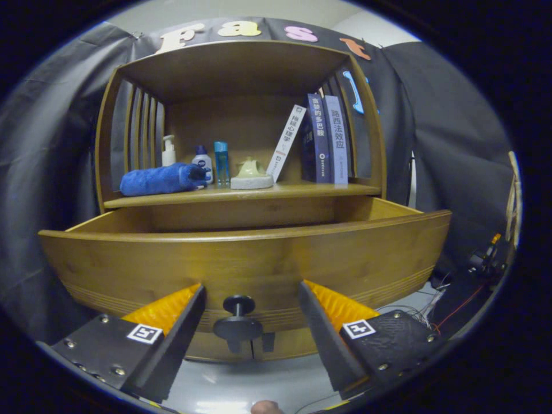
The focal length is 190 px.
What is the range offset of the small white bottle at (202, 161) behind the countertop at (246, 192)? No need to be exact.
23 centimetres
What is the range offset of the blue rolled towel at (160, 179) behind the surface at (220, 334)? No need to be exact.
20 centimetres
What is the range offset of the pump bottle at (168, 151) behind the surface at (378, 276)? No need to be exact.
31 centimetres
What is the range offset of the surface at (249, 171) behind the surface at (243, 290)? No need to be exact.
19 centimetres
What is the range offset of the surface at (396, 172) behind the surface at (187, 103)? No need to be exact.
28 centimetres
